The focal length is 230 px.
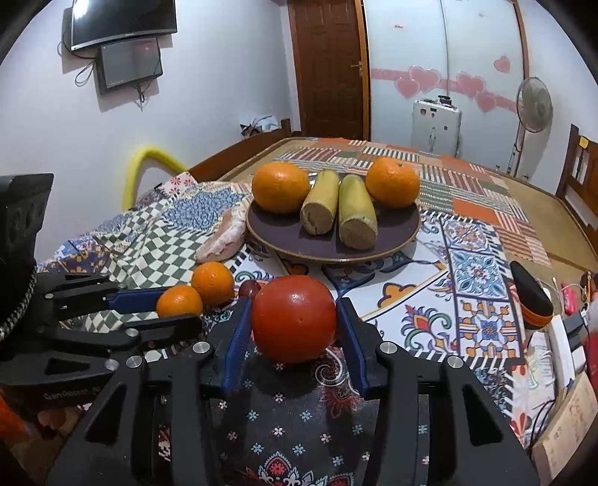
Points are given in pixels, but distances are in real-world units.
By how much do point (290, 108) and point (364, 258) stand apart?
9.627 feet

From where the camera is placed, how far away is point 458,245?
214 mm

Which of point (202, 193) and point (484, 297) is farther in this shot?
point (202, 193)

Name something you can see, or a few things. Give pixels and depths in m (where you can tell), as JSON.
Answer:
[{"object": "tomato", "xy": [293, 319], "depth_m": 0.104}, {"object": "screen", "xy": [123, 18]}]

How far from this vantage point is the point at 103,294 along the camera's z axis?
12.3 cm

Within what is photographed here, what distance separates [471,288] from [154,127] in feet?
5.123

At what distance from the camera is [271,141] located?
1210mm

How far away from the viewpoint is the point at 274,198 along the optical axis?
9.57 inches

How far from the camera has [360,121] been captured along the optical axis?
2.292 meters

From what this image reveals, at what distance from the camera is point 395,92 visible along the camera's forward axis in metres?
1.502

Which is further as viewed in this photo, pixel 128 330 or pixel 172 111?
pixel 172 111

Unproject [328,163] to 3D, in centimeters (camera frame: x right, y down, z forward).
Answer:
(15.6, -35.9, 93.2)

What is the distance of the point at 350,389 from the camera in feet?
0.398

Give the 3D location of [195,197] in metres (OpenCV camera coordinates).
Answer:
(-0.172, -0.089, 0.379)

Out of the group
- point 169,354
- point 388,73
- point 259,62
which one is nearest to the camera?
point 169,354

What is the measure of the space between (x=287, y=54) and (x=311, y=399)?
10.258 feet

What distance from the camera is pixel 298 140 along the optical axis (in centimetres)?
128.3

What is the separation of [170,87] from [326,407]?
66.12 inches
